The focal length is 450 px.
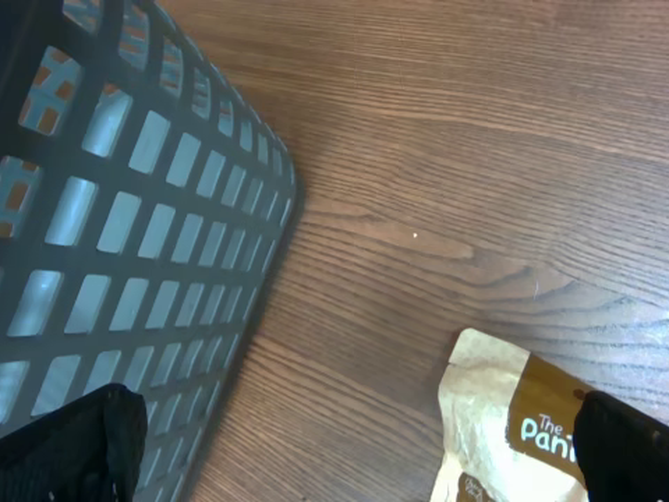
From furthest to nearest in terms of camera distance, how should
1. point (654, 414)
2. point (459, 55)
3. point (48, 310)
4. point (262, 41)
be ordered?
1. point (262, 41)
2. point (459, 55)
3. point (654, 414)
4. point (48, 310)

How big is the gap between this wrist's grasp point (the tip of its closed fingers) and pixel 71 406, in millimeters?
52

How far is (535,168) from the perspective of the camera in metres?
0.31

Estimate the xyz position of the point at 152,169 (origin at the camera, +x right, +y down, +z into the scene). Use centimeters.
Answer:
(-7.8, -3.5, 19.7)

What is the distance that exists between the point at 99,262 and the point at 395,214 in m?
0.21

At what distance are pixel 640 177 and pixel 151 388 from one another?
326 millimetres

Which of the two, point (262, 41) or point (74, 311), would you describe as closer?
point (74, 311)

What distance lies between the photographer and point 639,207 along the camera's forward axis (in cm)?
28.2

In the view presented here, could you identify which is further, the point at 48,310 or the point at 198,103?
the point at 198,103

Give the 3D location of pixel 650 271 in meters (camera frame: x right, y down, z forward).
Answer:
(0.199, 0.013, 0.275)

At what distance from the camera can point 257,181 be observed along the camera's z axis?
280mm

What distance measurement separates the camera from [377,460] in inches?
12.69

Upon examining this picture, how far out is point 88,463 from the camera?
0.270 feet

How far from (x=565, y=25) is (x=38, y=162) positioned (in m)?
0.34

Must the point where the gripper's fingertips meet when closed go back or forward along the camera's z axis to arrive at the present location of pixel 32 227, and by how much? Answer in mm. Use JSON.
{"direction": "forward", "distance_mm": 61}

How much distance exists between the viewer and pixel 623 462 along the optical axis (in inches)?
3.01

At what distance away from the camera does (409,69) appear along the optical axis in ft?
1.17

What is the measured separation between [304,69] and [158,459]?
319 mm

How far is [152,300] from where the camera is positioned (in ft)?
0.75

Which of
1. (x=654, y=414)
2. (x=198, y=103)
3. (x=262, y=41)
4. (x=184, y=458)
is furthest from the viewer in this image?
(x=262, y=41)

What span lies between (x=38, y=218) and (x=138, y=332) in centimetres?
8.7

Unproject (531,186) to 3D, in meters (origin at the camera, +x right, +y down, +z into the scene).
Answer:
(0.138, -0.045, 0.309)

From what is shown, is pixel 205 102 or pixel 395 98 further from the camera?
pixel 395 98

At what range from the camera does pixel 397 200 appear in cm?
34.4

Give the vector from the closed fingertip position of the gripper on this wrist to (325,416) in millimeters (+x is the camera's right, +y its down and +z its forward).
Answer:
(-10, 91, 247)

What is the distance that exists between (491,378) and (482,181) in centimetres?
13.9

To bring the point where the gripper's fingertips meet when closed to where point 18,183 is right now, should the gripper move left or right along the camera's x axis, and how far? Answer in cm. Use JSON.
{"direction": "left", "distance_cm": 10.3}
